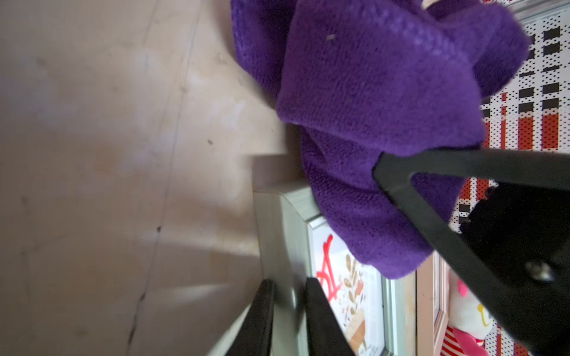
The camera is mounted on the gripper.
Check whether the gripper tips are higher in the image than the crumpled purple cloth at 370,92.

no

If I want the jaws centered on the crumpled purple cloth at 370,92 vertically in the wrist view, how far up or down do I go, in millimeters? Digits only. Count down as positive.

-81

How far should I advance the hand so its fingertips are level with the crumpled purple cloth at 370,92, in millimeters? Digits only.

7

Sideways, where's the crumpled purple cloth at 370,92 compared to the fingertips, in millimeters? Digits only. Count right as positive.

27

